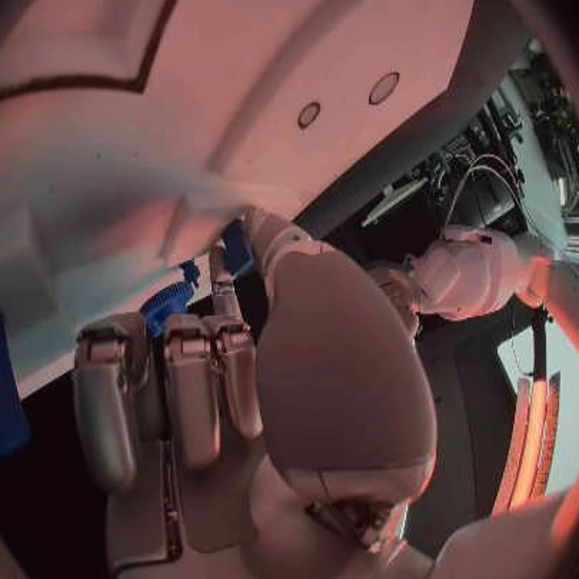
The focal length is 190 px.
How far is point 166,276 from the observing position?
0.141 metres

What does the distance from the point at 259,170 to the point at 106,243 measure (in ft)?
0.269

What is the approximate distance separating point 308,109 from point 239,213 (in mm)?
69

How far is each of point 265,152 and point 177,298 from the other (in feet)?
0.459

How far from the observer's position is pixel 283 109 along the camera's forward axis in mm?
64

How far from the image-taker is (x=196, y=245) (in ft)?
0.382

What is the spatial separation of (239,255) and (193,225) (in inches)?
1.30

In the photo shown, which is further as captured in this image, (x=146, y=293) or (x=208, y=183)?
(x=146, y=293)

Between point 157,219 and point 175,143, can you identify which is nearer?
point 175,143

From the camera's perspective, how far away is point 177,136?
0.171ft

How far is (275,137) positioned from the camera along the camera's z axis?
0.255ft

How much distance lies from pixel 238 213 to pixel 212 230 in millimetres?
19

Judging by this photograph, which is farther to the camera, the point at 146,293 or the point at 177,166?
the point at 146,293

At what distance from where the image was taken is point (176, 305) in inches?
6.65

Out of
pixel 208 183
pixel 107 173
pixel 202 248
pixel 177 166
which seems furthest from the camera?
pixel 202 248

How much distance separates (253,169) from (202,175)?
26 mm

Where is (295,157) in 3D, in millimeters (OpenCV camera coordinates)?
(4, -63, 106)

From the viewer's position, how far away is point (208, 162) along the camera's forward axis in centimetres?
7.4

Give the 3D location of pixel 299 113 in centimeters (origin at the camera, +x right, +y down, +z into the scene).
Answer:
(0.6, -6.2, 7.1)

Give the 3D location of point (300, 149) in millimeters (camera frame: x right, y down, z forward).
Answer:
(8, -65, 100)

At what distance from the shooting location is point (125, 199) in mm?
55

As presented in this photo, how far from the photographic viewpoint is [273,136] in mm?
76

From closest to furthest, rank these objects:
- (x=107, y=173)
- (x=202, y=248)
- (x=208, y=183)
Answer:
(x=107, y=173)
(x=208, y=183)
(x=202, y=248)
